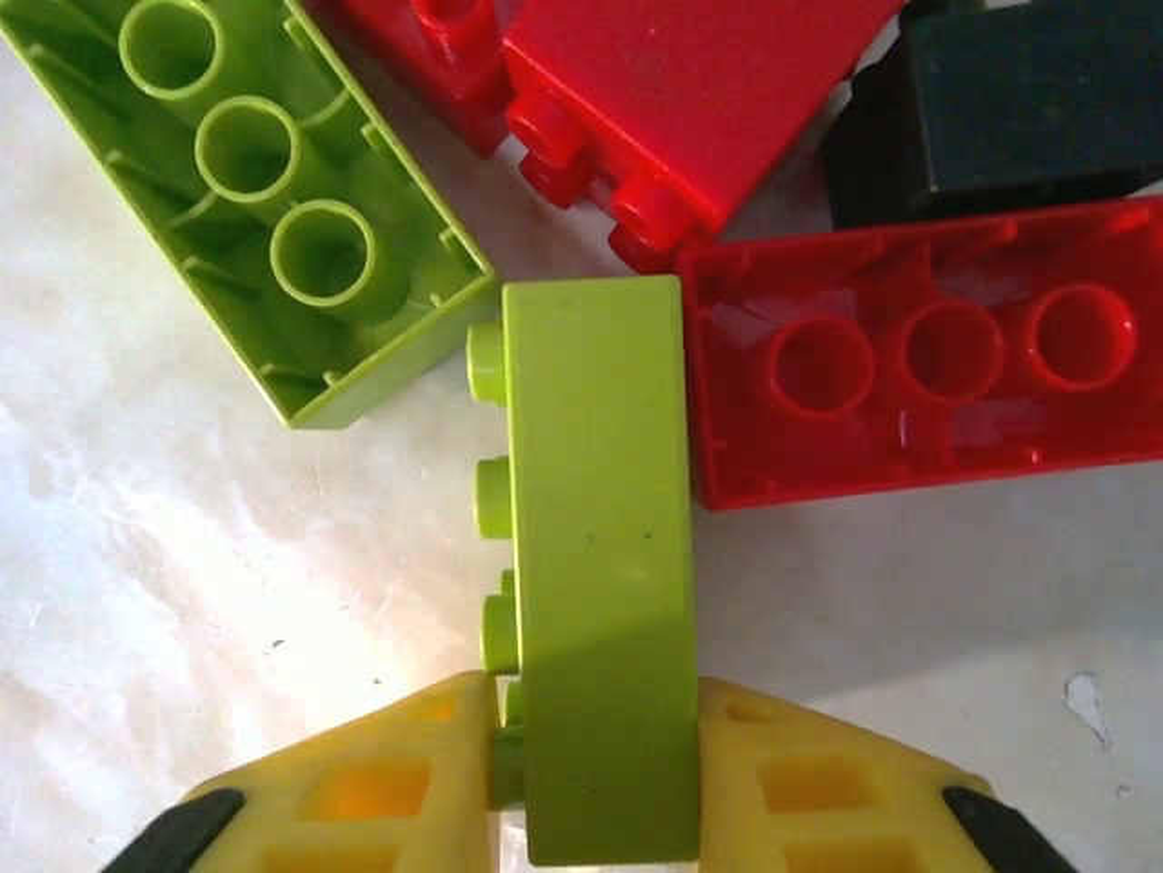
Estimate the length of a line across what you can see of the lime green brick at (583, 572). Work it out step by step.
True size: about 1.9 cm
Opposite edges: (514, 576), (690, 567)
Apparent size = sqrt((690 - 514)^2 + (576 - 567)^2) = 176 px
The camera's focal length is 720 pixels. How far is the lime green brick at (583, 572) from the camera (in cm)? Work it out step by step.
Depth = focal length * true size / apparent size = 720 * 1.9 / 176 = 7.8 cm
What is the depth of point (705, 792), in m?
0.068
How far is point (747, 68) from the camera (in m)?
0.076
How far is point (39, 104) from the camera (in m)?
0.109
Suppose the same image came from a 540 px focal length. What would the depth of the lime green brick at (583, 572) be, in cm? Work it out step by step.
Depth = focal length * true size / apparent size = 540 * 1.9 / 176 = 5.8 cm
